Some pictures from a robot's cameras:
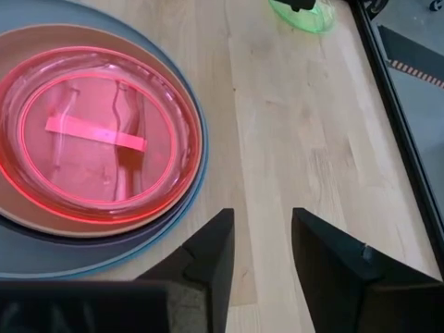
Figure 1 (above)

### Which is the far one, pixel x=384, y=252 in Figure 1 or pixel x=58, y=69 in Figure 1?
Given pixel x=384, y=252 in Figure 1 and pixel x=58, y=69 in Figure 1, the farther one from the lens is pixel x=384, y=252 in Figure 1.

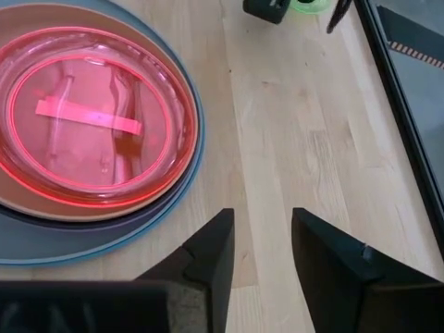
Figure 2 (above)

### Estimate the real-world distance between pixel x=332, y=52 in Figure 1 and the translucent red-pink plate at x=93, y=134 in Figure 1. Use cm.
A straight line from pixel x=332, y=52 in Figure 1 to the translucent red-pink plate at x=93, y=134 in Figure 1 would be 43.3 centimetres long.

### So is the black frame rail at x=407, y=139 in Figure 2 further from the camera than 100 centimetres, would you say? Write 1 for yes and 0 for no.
0

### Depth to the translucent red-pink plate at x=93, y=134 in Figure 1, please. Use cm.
The distance between the camera and the translucent red-pink plate at x=93, y=134 in Figure 1 comes out to 25.3 centimetres.

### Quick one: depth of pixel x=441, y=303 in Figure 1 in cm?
Pixel x=441, y=303 in Figure 1 has a depth from the camera of 3.8 centimetres.

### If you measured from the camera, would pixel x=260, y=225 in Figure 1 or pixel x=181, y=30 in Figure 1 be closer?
Weighing pixel x=260, y=225 in Figure 1 against pixel x=181, y=30 in Figure 1 for camera distance, the nearer is pixel x=260, y=225 in Figure 1.

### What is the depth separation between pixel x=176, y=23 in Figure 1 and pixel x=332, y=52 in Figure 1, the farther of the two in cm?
Pixel x=332, y=52 in Figure 1 is farther from the camera than pixel x=176, y=23 in Figure 1 by 12.1 centimetres.

